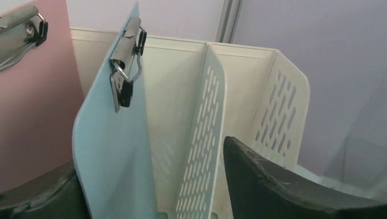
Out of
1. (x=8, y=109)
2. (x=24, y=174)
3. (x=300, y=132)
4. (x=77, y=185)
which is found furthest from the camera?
(x=300, y=132)

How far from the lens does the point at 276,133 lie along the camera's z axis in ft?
1.002

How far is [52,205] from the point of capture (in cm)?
7.2

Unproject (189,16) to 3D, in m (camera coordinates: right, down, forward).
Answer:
(-0.009, -0.187, 0.558)

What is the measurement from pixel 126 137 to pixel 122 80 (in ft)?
0.144

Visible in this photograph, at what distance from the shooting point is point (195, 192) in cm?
31.0

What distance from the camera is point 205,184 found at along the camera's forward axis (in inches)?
10.82

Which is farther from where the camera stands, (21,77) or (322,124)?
(322,124)

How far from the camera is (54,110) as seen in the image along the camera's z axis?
0.240 m

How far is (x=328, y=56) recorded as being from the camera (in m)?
0.546

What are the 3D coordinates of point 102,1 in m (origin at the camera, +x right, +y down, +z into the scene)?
(-0.153, -0.181, 0.452)

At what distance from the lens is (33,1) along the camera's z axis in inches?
7.84

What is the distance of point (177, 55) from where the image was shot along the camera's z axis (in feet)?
0.960

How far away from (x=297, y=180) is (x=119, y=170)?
0.093 metres

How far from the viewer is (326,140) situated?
59.9cm

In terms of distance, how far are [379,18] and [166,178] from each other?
43.5 centimetres

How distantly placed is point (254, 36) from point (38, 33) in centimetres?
50.0

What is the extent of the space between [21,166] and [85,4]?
33.2cm

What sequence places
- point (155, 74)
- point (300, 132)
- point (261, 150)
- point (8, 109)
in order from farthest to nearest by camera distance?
point (261, 150) > point (155, 74) > point (300, 132) > point (8, 109)

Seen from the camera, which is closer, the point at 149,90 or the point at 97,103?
the point at 97,103

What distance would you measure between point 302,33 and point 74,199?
0.564 m

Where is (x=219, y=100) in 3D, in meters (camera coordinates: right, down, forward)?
(0.022, -0.008, 0.250)

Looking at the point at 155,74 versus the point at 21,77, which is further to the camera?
the point at 155,74
